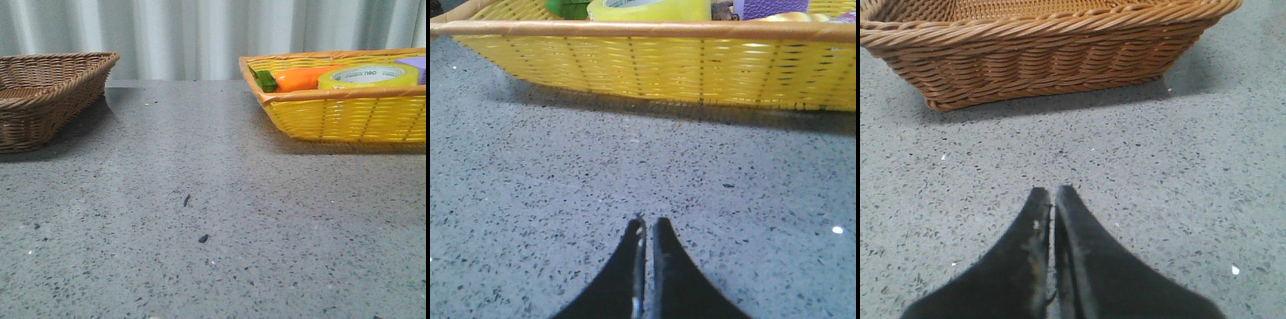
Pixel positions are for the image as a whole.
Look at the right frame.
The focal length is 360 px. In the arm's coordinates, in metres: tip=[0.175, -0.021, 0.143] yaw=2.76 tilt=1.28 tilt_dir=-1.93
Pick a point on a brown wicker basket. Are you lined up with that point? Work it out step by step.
Brown wicker basket: pixel (1033, 53)
Where the gripper would land if lowered straight down: (1049, 299)
Offset right in the image ≈ -0.009 m
Offset up in the image ≈ 0.127 m
Image right, in the arm's axes = (cos(yaw), sin(yaw)) = (cos(2.76), sin(2.76)) = (-0.928, 0.372)
Image up, in the arm's axes = (-sin(yaw), cos(yaw)) = (-0.372, -0.928)
Move = offset right × image right + offset up × image up = -0.009 × (-0.928, 0.372) + 0.127 × (-0.372, -0.928) = (-0.039, -0.121) m
New position = tip + move = (0.175, -0.021) + (-0.039, -0.121) = (0.136, -0.142) m
Length of the move = √((-0.039)² + (-0.121)²) = 0.127 m
Lined up (within 0.02 m)? 0.127 ≥ 0.02, so no
